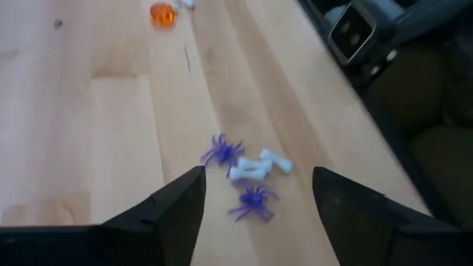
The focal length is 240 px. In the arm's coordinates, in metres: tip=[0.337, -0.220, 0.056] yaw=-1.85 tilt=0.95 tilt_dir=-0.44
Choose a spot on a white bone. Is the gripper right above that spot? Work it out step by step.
White bone: pixel (258, 165)
Spot straight below the gripper: (236, 211)
Error right in the picture ≈ 0.016 m
Error up in the picture ≈ 0.033 m
Picture right, in the arm's axes = (cos(yaw), sin(yaw)) = (cos(-1.85), sin(-1.85)) = (-0.276, -0.961)
Picture up, in the arm's axes = (-sin(yaw), cos(yaw)) = (0.961, -0.276)
Move = error right × picture right + error up × picture up = 0.016 × (-0.276, -0.961) + 0.033 × (0.961, -0.276) = (0.027, -0.024) m
Target = tip + move = (0.337, -0.220) + (0.027, -0.024) = (0.364, -0.244) m
Distance to move = √(0.027² + (-0.024)²) = 0.036 m
Lined up (within 0.02 m)? 0.036 ≥ 0.02, so no
